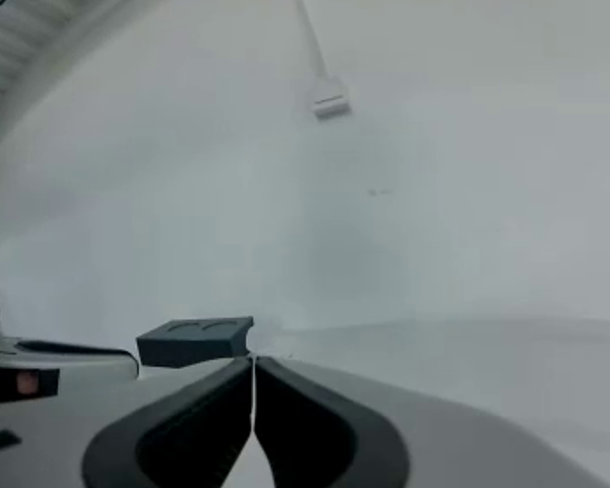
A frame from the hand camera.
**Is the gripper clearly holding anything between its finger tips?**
Nothing clearly visible

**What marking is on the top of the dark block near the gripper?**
Curved arc shapes

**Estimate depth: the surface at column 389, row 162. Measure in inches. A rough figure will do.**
24 inches.

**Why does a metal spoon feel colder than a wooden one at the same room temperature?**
Metal conducts heat away from your hand faster than wood does.

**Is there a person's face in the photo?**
No

